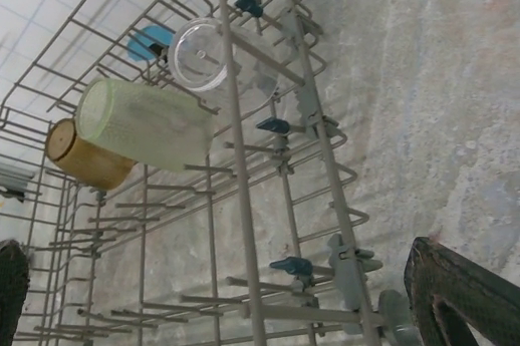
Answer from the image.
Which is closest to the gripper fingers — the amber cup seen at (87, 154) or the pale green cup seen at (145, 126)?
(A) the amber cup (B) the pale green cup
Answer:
B
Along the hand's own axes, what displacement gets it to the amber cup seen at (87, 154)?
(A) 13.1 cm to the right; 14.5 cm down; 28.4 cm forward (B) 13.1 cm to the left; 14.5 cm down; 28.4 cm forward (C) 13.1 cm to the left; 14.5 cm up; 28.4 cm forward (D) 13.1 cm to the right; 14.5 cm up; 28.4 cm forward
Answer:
B
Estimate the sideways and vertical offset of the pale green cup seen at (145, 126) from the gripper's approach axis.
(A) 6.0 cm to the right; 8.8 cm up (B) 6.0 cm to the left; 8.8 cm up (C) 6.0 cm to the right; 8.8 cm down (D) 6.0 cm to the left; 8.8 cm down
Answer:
D
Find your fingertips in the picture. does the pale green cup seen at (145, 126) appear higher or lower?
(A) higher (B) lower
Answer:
A
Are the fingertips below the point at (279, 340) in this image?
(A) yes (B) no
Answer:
B
